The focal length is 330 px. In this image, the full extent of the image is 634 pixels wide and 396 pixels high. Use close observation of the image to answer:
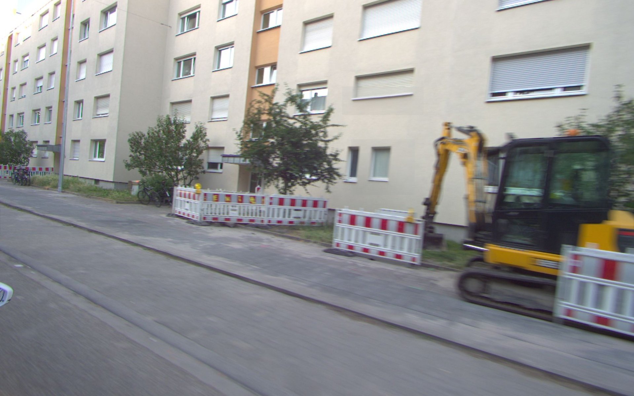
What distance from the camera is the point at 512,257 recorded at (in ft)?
16.4

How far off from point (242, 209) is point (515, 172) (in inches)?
461

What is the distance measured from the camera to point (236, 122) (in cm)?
1725

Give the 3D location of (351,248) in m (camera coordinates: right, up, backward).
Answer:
(0.81, -0.99, -7.95)

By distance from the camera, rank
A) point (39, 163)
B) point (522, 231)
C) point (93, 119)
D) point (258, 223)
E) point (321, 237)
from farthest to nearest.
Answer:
point (39, 163)
point (93, 119)
point (258, 223)
point (321, 237)
point (522, 231)

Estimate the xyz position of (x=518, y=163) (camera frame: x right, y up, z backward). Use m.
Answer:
(3.09, 0.65, -5.01)

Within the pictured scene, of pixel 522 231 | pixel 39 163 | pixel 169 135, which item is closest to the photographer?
pixel 522 231

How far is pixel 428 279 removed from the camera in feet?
21.3

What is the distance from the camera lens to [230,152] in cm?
1744

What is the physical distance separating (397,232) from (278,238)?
12.2 feet

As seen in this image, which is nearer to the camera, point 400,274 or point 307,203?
point 400,274

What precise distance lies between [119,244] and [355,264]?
515cm

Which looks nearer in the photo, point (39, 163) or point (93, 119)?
point (93, 119)

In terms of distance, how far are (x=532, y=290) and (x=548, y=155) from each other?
194cm

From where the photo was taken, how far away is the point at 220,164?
1828cm

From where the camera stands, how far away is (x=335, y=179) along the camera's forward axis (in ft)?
44.1

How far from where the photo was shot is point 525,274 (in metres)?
5.15

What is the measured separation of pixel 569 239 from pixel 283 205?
25.7ft

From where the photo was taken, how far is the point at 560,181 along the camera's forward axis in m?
4.77

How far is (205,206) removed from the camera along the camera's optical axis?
13.2 meters

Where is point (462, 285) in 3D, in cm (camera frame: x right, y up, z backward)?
(235, -123, -531)

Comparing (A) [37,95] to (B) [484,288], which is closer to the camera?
(B) [484,288]

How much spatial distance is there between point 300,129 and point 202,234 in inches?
166
